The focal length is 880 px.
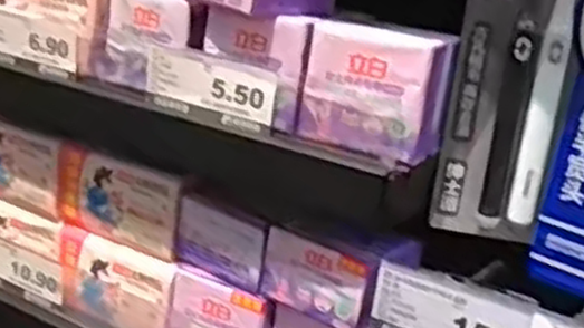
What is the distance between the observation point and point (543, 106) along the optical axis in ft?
1.567

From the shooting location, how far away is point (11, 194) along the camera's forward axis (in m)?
0.634

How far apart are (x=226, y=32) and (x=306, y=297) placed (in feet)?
0.529

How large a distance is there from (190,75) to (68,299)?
0.655 feet

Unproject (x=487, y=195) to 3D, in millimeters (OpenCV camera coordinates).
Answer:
(107, 18, 499)

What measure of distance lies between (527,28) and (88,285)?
1.088 ft

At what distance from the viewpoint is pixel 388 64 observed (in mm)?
464

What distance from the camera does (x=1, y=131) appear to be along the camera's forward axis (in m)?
0.622

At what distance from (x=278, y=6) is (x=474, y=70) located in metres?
0.111

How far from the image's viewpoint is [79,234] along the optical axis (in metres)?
0.609

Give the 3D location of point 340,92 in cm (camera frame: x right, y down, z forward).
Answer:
(2.5, -3.9, 47.8)

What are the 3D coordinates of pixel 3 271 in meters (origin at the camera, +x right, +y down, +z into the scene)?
(-0.214, 0.080, 0.629)

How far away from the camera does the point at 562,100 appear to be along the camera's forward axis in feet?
1.554

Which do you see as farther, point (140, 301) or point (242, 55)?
point (140, 301)

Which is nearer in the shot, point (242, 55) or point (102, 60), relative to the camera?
point (242, 55)

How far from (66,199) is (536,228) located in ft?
1.030

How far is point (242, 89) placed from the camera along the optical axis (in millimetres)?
501

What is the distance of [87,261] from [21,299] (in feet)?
0.232

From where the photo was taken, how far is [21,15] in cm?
57.4

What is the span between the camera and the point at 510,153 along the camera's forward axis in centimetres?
48.9
